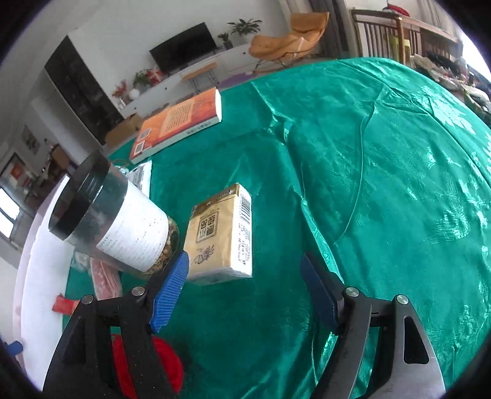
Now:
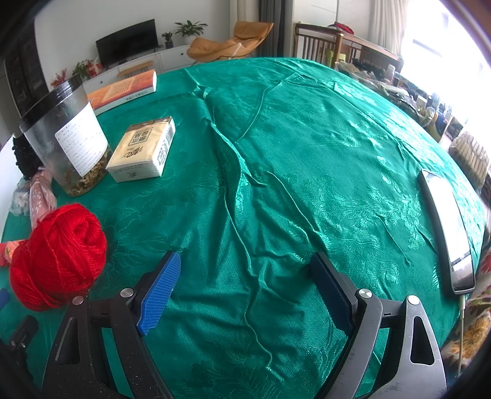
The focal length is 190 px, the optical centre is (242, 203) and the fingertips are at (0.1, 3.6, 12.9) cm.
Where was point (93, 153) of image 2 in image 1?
[151, 249]
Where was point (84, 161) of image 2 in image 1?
[142, 260]
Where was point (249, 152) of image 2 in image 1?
[350, 265]
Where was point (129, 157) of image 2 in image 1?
[201, 264]
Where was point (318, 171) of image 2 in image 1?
[421, 293]
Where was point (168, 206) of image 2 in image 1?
[248, 336]
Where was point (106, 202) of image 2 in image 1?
[178, 307]
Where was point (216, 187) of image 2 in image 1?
[305, 325]
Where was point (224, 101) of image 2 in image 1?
[315, 152]
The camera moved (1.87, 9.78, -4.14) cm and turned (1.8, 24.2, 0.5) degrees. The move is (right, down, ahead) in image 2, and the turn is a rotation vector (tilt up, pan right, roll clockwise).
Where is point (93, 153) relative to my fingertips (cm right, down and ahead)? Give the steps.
In image 1: (151, 249)
Lens distortion: too large to triangulate
Depth ≈ 14.3 cm
Right of the camera ≈ -15.3 cm
Down from the camera ≈ -5.1 cm
Offset = (right, down, depth) - fingertips = (-15.3, -5.1, 14.3) - (0.1, 3.6, 12.9) = (-15.4, -8.7, 1.4) cm
Between the fingers? no
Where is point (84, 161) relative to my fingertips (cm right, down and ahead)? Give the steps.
In image 1: (142, 260)
Lens distortion: too large to triangulate
Depth ≈ 13.5 cm
Right of the camera ≈ -15.8 cm
Down from the camera ≈ -4.1 cm
Offset = (right, down, depth) - fingertips = (-15.8, -4.1, 13.5) - (0.1, 3.6, 12.9) = (-15.9, -7.7, 0.6) cm
Between the fingers? no
